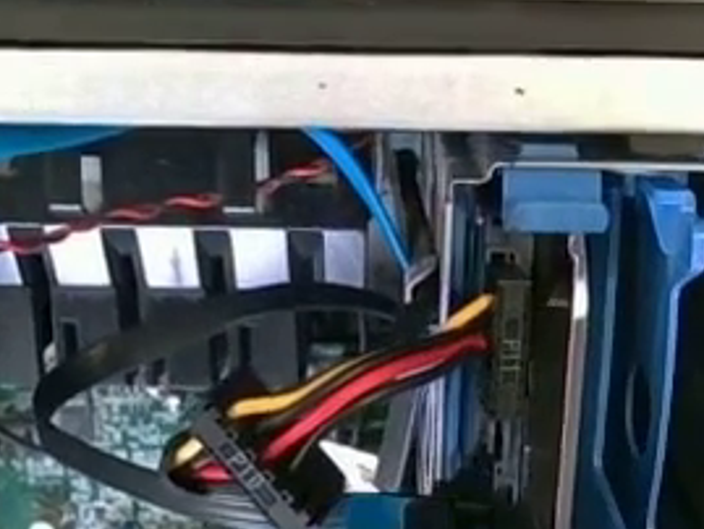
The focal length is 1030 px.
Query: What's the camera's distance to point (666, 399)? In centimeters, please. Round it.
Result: 20 cm
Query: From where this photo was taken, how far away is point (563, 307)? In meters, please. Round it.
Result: 0.18 m
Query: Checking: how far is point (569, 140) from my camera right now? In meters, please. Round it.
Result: 0.17 m
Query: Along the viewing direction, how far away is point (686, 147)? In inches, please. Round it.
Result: 6 in
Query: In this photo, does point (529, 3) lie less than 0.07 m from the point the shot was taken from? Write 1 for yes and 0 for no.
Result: 0
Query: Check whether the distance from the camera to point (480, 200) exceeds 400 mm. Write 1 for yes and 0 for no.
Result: 0
